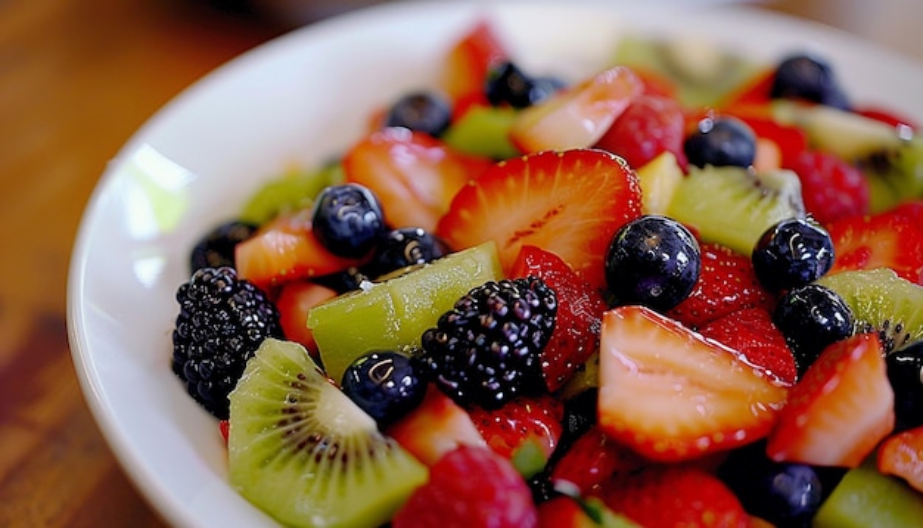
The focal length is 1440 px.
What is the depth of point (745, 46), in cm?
32.9
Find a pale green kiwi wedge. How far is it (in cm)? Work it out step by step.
Pixel: (397, 307)
Endpoints: (317, 347), (497, 257)
Span in the image = sqrt((497 - 317)^2 + (347 - 257)^2) = 201 px
Real span ≈ 3.1 cm
Depth = focal length * real span / span in the image = 1440 * 3.1 / 201 = 22.2 cm
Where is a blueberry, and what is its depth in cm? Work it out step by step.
Pixel: (652, 263)
Endpoints: (606, 282), (698, 244)
Span in the image = sqrt((698 - 606)^2 + (282 - 244)^2) = 100 px
Real span ≈ 1.5 cm
Depth = focal length * real span / span in the image = 1440 * 1.5 / 100 = 21.6 cm
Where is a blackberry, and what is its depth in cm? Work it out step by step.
Pixel: (218, 334)
Endpoints: (202, 406), (233, 269)
Span in the image = sqrt((233 - 202)^2 + (406 - 269)^2) = 140 px
Real span ≈ 2.2 cm
Depth = focal length * real span / span in the image = 1440 * 2.2 / 140 = 22.6 cm
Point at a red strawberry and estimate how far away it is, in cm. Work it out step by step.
Pixel: (547, 208)
Endpoints: (440, 220), (640, 199)
Span in the image = sqrt((640 - 440)^2 + (220 - 199)^2) = 201 px
Real span ≈ 3.3 cm
Depth = focal length * real span / span in the image = 1440 * 3.3 / 201 = 23.6 cm
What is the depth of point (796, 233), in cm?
22.8
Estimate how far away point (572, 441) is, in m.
0.218
